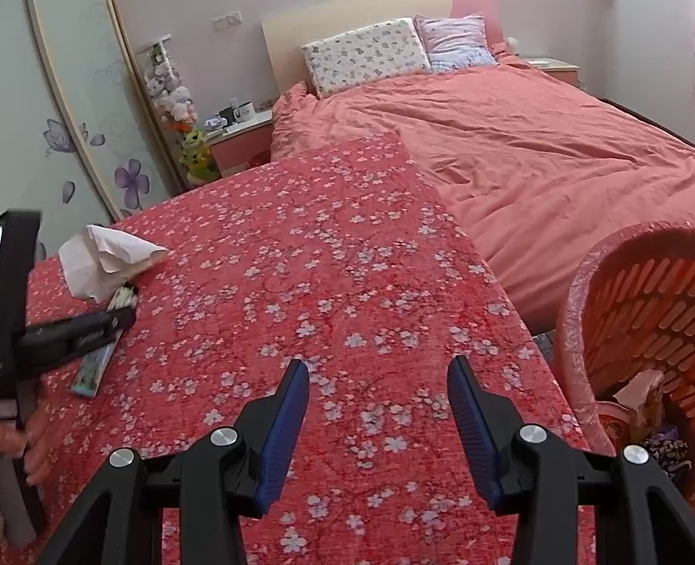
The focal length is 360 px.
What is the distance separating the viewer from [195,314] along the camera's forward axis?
0.26 meters

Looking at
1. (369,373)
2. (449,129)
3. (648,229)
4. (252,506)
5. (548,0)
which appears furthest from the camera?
(548,0)

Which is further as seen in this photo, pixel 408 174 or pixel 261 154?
pixel 261 154

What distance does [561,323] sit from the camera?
19.0 cm

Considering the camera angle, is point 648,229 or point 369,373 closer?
point 369,373

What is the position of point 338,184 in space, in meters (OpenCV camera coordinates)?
(-0.011, -0.101, 0.364)

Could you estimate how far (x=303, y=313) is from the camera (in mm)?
237

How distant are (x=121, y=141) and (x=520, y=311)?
6.579ft

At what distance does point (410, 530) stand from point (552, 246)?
0.57 meters

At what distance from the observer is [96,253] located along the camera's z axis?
291 mm

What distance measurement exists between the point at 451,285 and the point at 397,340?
5.3cm

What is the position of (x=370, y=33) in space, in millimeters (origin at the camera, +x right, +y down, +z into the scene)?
(95, -1377, 1653)

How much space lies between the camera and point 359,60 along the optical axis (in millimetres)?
1688

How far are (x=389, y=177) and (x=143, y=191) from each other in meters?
1.90

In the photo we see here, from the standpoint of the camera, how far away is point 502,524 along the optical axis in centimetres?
11.4

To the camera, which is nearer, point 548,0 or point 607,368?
point 607,368

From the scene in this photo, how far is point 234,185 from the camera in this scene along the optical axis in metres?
0.44

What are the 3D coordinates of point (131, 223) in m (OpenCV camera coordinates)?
(-0.321, -0.084, 0.460)

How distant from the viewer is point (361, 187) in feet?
1.13

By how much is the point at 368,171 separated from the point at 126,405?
0.31 meters

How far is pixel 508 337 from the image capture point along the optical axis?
183 millimetres

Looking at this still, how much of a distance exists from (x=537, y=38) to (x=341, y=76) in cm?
149.3

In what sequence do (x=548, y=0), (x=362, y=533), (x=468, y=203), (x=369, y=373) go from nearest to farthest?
(x=362, y=533) → (x=369, y=373) → (x=468, y=203) → (x=548, y=0)
